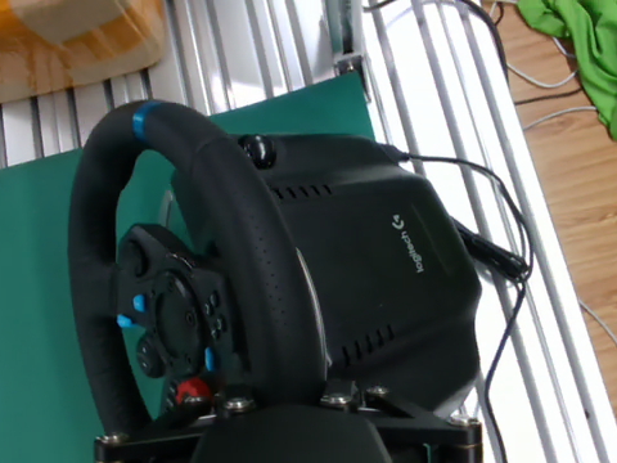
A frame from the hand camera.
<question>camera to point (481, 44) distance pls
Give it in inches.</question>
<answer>21.9</answer>
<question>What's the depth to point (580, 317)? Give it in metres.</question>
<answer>0.490</answer>
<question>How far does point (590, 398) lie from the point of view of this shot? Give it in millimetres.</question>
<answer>474</answer>
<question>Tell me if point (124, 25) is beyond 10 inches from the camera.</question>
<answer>yes</answer>
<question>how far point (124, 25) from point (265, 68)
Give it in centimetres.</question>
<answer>13.6</answer>
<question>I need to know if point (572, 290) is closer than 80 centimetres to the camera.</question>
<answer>yes</answer>
